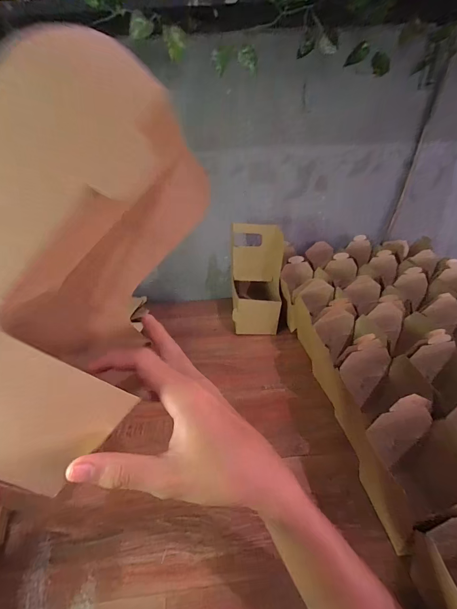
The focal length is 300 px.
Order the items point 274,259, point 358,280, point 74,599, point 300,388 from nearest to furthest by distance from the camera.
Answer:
point 74,599 < point 300,388 < point 358,280 < point 274,259

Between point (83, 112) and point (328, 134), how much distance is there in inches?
26.52

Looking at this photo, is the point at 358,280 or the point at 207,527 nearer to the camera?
the point at 207,527

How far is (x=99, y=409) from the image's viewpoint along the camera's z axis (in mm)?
179

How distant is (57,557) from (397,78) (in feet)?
3.09

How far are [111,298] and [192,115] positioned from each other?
51.1 cm

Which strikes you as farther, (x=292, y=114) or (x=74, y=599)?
(x=292, y=114)

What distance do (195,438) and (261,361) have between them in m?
0.43

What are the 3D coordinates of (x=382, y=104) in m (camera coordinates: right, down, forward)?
(0.320, -0.416, 0.621)

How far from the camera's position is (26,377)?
6.33 inches

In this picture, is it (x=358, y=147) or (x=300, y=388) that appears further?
(x=358, y=147)

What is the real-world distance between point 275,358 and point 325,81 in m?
0.56

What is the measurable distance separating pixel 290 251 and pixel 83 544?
2.289 feet

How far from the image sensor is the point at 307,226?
0.77 meters

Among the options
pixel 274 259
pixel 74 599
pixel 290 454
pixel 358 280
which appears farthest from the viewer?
pixel 274 259

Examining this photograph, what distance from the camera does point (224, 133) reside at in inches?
24.66

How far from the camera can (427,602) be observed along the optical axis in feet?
0.96

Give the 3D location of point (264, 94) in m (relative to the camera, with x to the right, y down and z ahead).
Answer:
(0.072, -0.418, 0.596)

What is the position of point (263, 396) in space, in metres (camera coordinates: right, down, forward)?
(0.063, 0.166, 0.538)

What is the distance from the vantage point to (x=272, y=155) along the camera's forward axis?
676mm

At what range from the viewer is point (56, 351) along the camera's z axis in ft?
0.81

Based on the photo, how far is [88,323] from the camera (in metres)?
0.25

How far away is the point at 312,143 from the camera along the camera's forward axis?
26.31 inches
